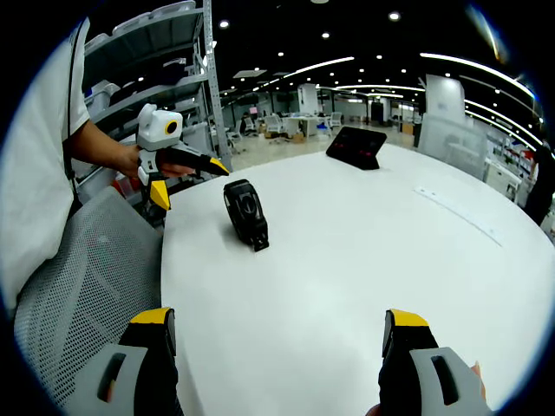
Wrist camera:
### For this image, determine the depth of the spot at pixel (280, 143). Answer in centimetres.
~405.2 cm

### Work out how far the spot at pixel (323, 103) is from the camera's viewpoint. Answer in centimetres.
~499.1 cm

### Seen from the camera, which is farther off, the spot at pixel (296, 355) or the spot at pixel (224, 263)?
The spot at pixel (224, 263)

